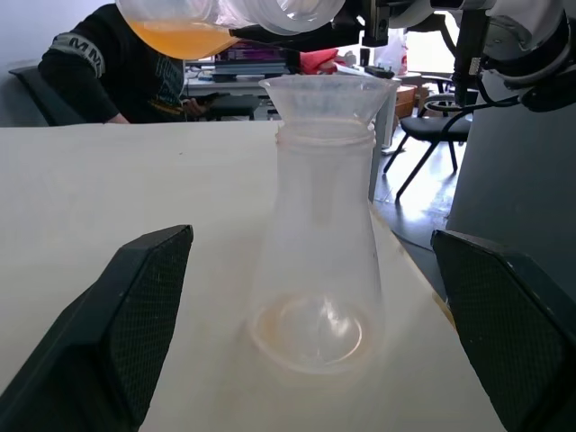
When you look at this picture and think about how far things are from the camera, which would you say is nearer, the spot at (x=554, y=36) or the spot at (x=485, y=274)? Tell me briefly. It's the spot at (x=485, y=274).
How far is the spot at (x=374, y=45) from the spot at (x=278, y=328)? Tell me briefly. The distance is about 0.180 m.
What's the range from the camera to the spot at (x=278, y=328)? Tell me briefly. Maybe 0.212 m.
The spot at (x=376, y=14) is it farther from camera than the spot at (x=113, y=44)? No
